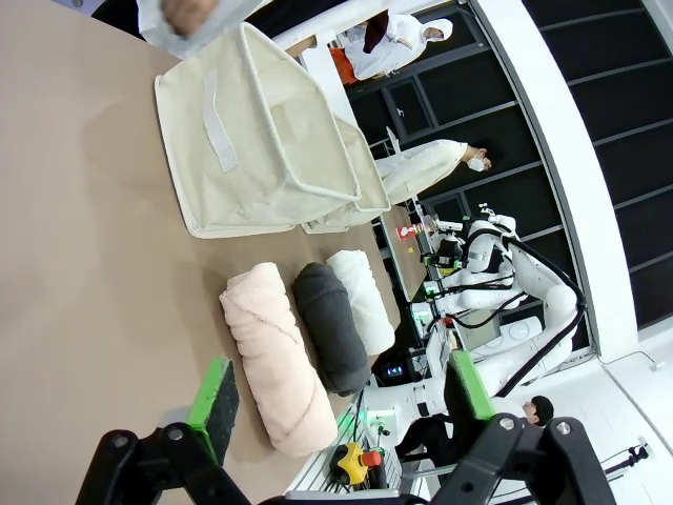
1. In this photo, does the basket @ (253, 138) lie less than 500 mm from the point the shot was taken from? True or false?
true
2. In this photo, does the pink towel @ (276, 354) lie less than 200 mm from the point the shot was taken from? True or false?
false
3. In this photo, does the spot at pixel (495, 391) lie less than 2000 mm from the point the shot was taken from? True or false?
true
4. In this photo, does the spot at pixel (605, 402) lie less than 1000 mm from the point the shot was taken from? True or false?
false
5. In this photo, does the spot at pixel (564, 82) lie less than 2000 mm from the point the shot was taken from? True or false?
false
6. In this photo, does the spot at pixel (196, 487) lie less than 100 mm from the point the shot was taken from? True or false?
true
